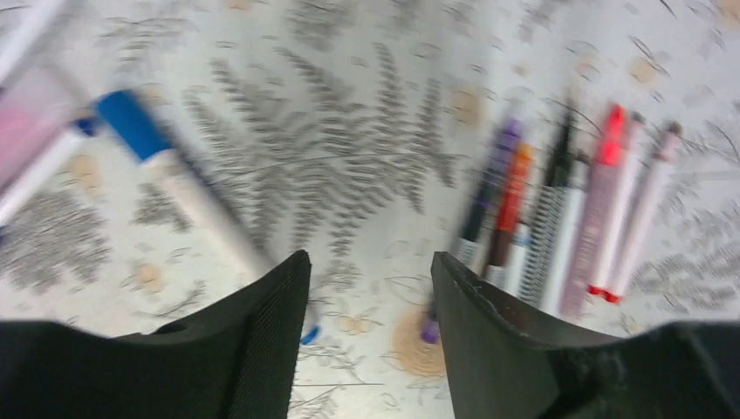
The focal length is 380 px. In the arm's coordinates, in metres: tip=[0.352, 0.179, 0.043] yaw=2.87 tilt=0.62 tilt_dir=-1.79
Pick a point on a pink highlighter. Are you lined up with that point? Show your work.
Pink highlighter: pixel (37, 102)
Going straight down, the gripper lands at: (374, 232)
Error right in the picture: about -0.151 m
Error up in the picture: about 0.062 m
Picture right, in the arm's axes = (cos(yaw), sin(yaw)) = (cos(2.87), sin(2.87)) = (-0.963, 0.268)
Picture up, in the arm's axes = (-sin(yaw), cos(yaw)) = (-0.268, -0.963)
Move = error right * picture right + error up * picture up = -0.151 * (-0.963, 0.268) + 0.062 * (-0.268, -0.963) = (0.129, -0.100) m
Goal = tip + move = (0.352, 0.179) + (0.129, -0.100) = (0.481, 0.079) m
Length of the move = sqrt(0.129^2 + (-0.100)^2) = 0.163 m
Lined up (within 0.02 m)? 0.163 >= 0.02, so no
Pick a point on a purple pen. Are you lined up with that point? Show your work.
Purple pen: pixel (504, 141)
Going straight down, the gripper lands at: (374, 232)
Error right in the picture: about 0.059 m
Error up in the picture: about 0.044 m
Picture right, in the arm's axes = (cos(yaw), sin(yaw)) = (cos(2.87), sin(2.87)) = (-0.963, 0.268)
Picture up, in the arm's axes = (-sin(yaw), cos(yaw)) = (-0.268, -0.963)
Move = error right * picture right + error up * picture up = 0.059 * (-0.963, 0.268) + 0.044 * (-0.268, -0.963) = (-0.069, -0.027) m
Goal = tip + move = (0.352, 0.179) + (-0.069, -0.027) = (0.283, 0.152) m
Length of the move = sqrt((-0.069)^2 + (-0.027)^2) = 0.074 m
Lined up (within 0.02 m)? 0.074 >= 0.02, so no
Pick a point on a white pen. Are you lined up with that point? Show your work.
White pen: pixel (648, 200)
Going straight down, the gripper lands at: (374, 232)
Error right in the picture: about 0.127 m
Error up in the picture: about 0.017 m
Picture right, in the arm's axes = (cos(yaw), sin(yaw)) = (cos(2.87), sin(2.87)) = (-0.963, 0.268)
Picture up, in the arm's axes = (-sin(yaw), cos(yaw)) = (-0.268, -0.963)
Move = error right * picture right + error up * picture up = 0.127 * (-0.963, 0.268) + 0.017 * (-0.268, -0.963) = (-0.127, 0.018) m
Goal = tip + move = (0.352, 0.179) + (-0.127, 0.018) = (0.225, 0.197) m
Length of the move = sqrt((-0.127)^2 + 0.018^2) = 0.128 m
Lined up (within 0.02 m)? 0.128 >= 0.02, so no
